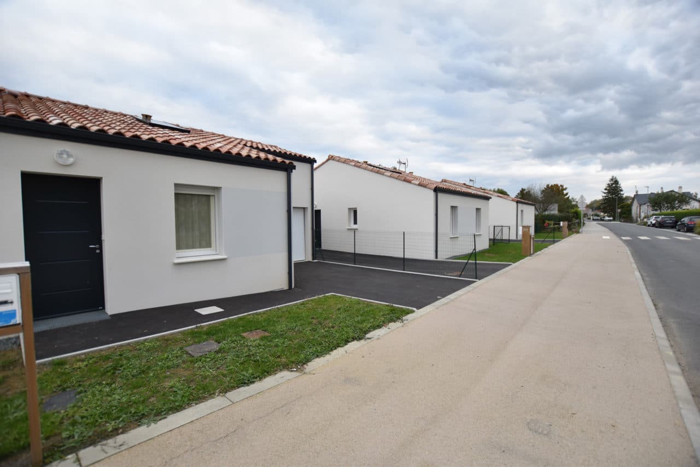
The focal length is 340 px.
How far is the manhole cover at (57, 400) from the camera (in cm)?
330.3
